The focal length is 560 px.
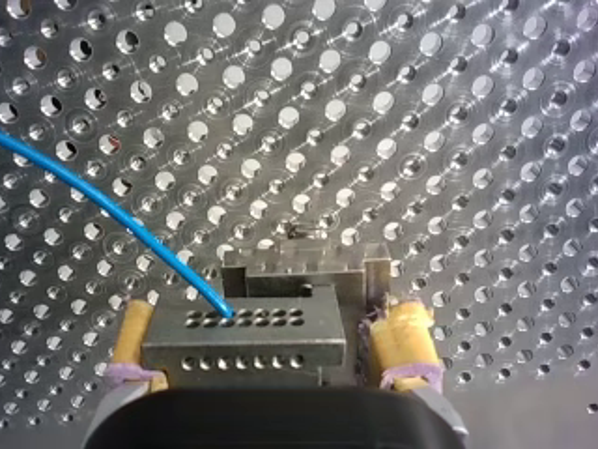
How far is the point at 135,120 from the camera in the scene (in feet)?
0.852

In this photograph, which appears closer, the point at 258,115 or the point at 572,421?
the point at 258,115

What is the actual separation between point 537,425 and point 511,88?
0.205 metres

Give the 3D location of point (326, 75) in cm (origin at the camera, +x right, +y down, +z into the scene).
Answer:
(1.2, -6.6, 25.4)

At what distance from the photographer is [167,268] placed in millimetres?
294

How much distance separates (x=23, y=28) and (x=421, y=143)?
0.185 m

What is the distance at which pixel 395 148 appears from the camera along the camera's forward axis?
10.65 inches

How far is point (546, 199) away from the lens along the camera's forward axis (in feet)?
0.933

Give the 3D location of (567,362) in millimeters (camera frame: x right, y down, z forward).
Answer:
(151, 78, 325)

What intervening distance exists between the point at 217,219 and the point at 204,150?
1.45 inches

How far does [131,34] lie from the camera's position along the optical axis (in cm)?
24.4

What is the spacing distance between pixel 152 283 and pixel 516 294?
7.66 inches

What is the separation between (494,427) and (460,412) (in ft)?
0.080

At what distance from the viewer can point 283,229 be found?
28.6 centimetres

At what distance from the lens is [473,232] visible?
0.952 feet

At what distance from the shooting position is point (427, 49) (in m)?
0.251

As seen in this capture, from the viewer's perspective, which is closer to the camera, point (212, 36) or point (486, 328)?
point (212, 36)

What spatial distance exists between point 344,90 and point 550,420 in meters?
0.235

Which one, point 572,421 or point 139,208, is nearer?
point 139,208

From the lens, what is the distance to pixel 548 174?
279 mm

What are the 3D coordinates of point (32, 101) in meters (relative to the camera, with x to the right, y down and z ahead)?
(-0.122, -0.056, 0.254)
